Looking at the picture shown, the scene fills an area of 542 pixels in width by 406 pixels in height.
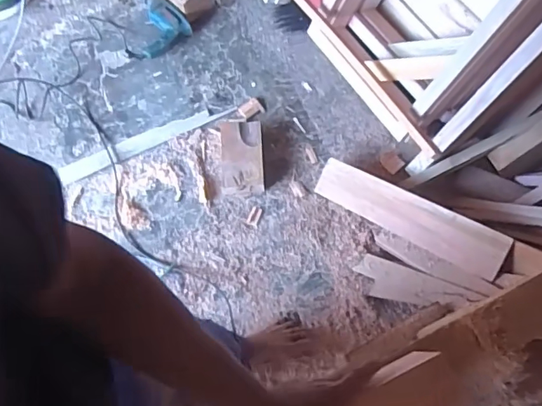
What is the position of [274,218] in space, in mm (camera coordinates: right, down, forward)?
(11, 45, 1413)

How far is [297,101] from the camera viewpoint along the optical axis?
1.555 metres

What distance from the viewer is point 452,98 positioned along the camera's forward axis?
1392mm

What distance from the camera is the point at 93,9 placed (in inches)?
67.08

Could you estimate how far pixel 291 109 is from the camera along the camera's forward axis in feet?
5.061

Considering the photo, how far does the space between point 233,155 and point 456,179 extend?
2.078 ft

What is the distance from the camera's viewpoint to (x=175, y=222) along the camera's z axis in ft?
4.678

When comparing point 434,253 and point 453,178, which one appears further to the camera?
point 453,178

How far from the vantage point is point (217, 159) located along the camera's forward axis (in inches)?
58.77

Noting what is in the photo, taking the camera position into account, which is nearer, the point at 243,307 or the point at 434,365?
the point at 434,365

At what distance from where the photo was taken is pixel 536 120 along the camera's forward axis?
1.307 metres

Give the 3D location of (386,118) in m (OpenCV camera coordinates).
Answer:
(0.349, -0.257, 1.492)

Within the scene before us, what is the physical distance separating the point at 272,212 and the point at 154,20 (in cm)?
78.2

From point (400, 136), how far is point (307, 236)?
41.4 cm

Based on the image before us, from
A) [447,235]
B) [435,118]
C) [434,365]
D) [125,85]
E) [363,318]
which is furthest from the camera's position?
[125,85]

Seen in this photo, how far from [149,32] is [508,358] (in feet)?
4.764

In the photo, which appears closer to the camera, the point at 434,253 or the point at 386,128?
the point at 434,253

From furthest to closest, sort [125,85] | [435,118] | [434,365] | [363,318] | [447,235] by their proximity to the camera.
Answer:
1. [125,85]
2. [435,118]
3. [363,318]
4. [447,235]
5. [434,365]

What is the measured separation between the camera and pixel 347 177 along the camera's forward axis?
1.386m

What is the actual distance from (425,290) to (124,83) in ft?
3.651

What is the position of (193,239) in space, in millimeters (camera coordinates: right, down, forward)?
(-221, 104, 1401)

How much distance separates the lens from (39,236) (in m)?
0.291

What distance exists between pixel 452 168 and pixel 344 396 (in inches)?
39.13
